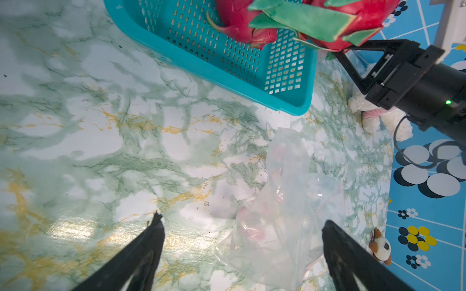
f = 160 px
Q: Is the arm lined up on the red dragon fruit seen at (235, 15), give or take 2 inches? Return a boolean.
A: False
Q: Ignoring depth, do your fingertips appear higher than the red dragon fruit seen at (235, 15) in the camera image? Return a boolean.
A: False.
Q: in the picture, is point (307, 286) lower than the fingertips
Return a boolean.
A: True.
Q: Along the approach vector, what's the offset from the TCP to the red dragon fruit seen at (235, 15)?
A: About 22.1 centimetres.
